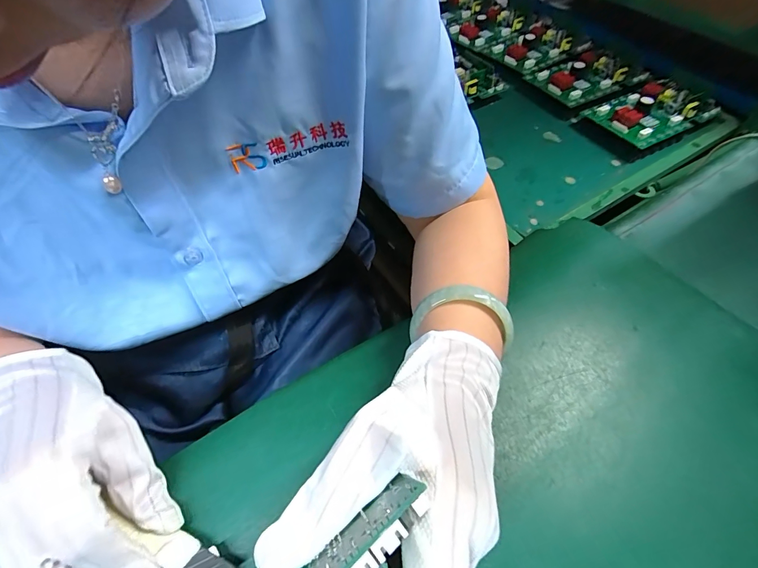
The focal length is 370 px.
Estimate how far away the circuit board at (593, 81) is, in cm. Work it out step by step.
Endpoints: (524, 79), (648, 72)
Physical span ≈ 22.9 cm
Span in the image = √((648 − 524)² + (79 − 72)²) = 124 px
Distance from the camera = focal length × physical span / span in the image = 370 × 22.9 / 124 = 68.3 cm
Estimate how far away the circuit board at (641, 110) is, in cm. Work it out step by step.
Endpoints: (581, 116), (720, 107)
Physical span ≈ 22.9 cm
Span in the image = √((720 − 581)² + (116 − 107)²) = 139 px
Distance from the camera = focal length × physical span / span in the image = 370 × 22.9 / 139 = 61.0 cm
